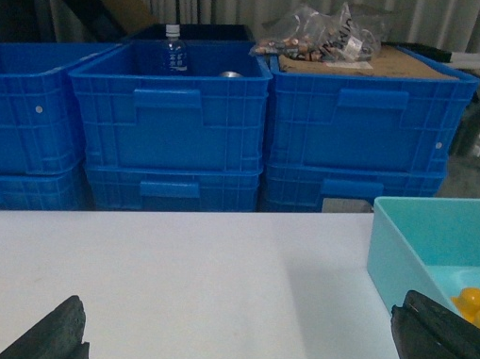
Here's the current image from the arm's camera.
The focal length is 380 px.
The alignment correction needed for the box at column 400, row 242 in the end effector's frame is 0.189 m to the right and 0.156 m down.
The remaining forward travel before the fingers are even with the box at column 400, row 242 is 0.249 m.
